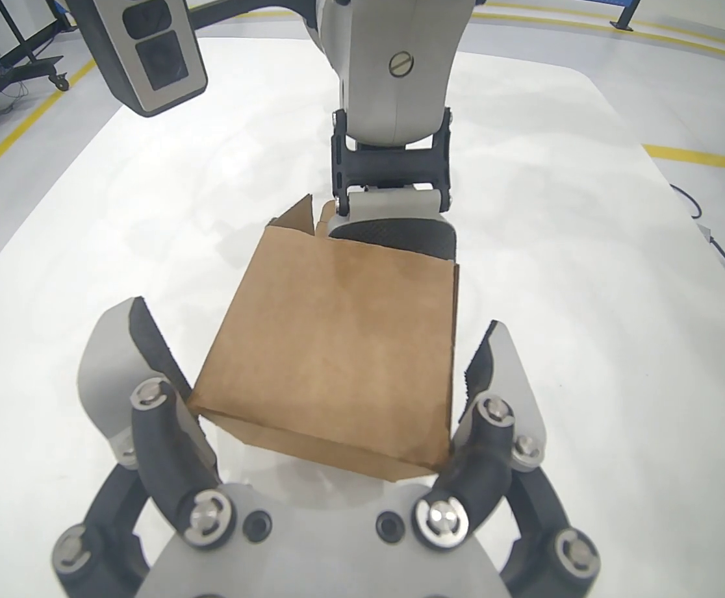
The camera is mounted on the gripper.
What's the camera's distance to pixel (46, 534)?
Roughly 4.7 in.
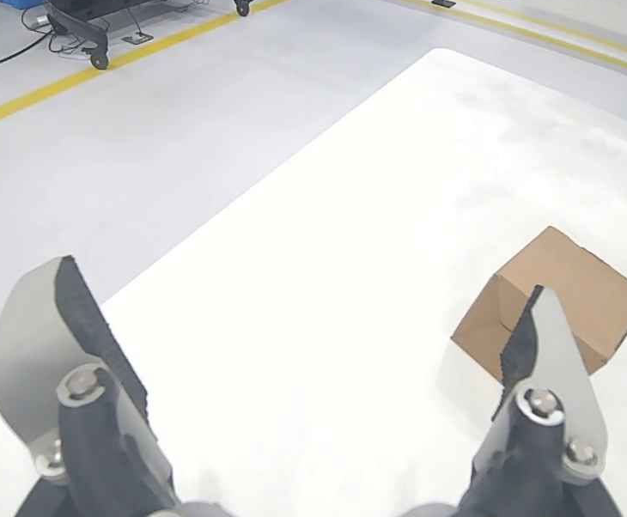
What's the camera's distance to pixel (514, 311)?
Roughly 10.6 in.
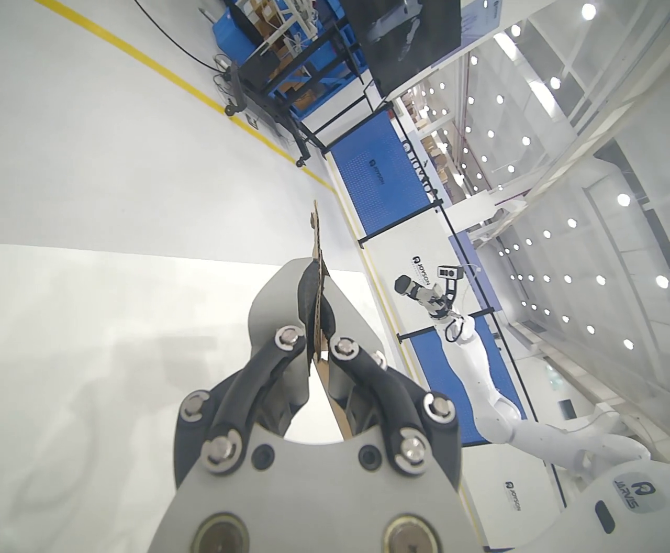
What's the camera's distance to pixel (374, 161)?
Roughly 139.4 in.
